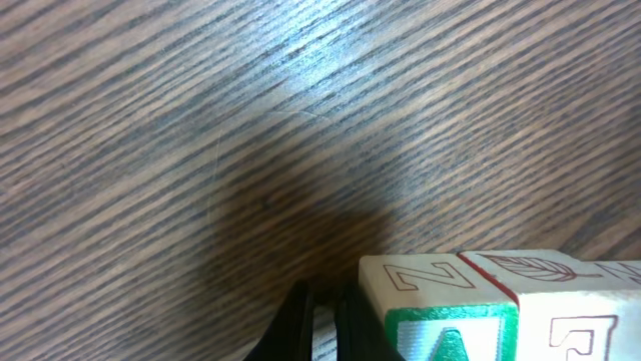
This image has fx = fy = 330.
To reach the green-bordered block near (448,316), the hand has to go right.
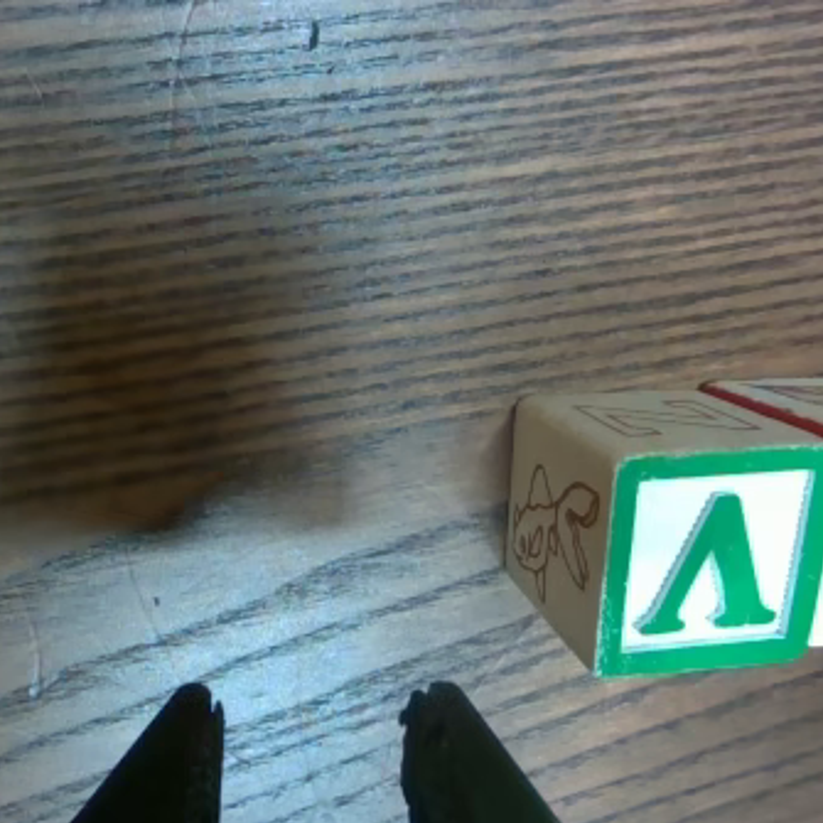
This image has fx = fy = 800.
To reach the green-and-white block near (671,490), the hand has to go right.
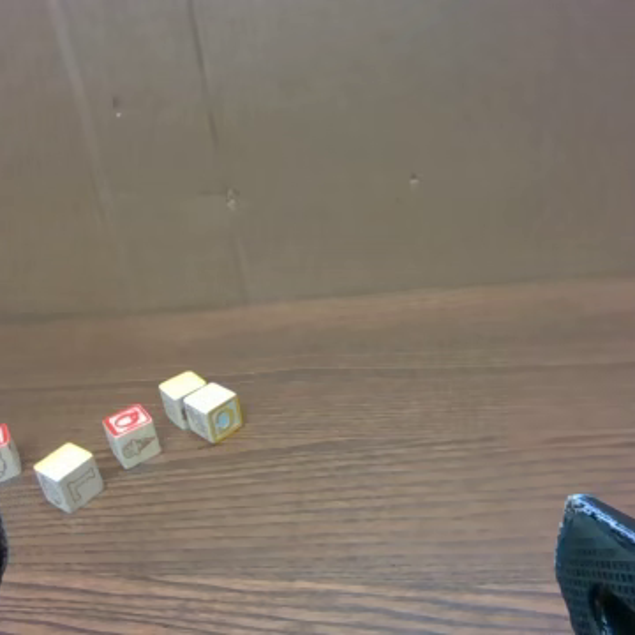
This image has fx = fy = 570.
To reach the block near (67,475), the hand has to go left.
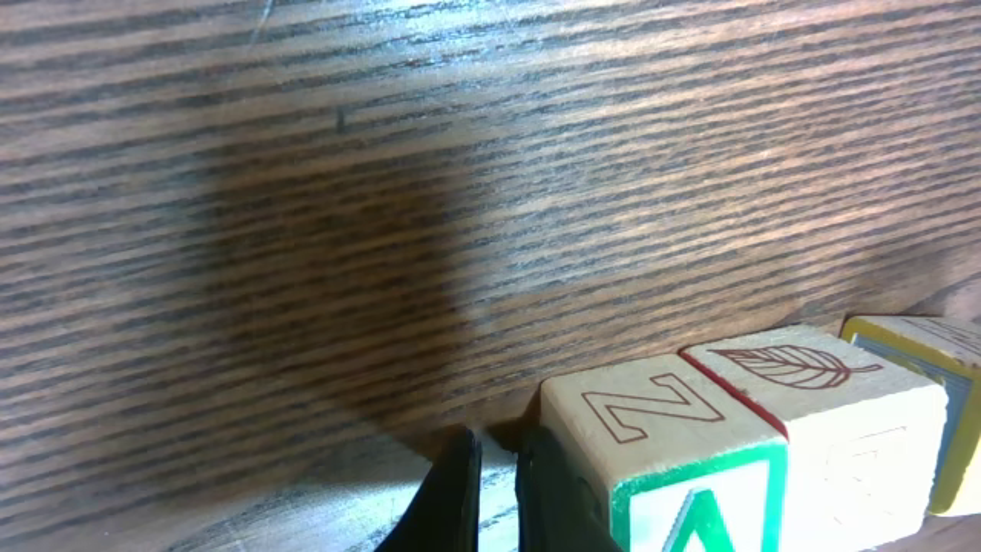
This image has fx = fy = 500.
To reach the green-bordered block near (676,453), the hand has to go right.
